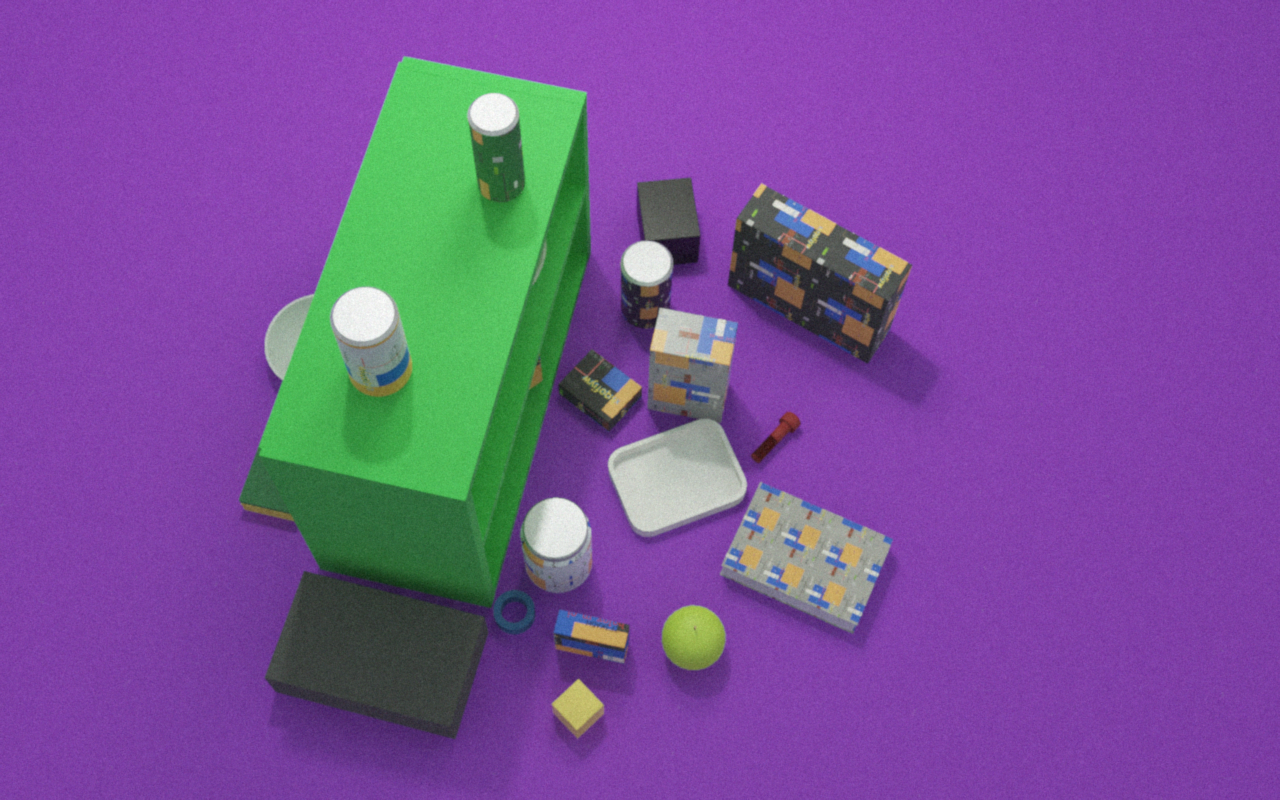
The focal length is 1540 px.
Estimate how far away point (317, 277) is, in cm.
205.7
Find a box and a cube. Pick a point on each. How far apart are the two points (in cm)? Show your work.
Box: at (690, 364), depth ≈ 184.2 cm
Cube: at (578, 708), depth ≈ 177.3 cm
Offset in the image plane ≈ 41.8 cm
Depth offset = 184.2 - 177.3 = 6.9 cm
Total distance = √(offset in the image plane² + depth offset²) = √(41.8² + 6.9²) = 42.4 cm
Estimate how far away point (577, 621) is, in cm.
179.0
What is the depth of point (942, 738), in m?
1.807
